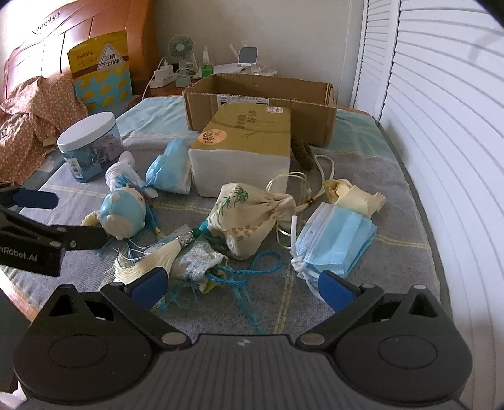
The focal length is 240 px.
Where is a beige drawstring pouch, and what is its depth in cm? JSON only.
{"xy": [248, 217], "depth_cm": 18.8}
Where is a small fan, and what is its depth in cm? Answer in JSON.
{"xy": [181, 52], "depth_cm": 69.1}
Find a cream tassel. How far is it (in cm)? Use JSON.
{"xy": [141, 265], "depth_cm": 16.8}
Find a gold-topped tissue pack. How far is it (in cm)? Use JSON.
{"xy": [246, 148], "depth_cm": 20.7}
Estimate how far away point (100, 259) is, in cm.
19.7
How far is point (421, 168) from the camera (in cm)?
25.7
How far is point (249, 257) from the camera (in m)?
0.197
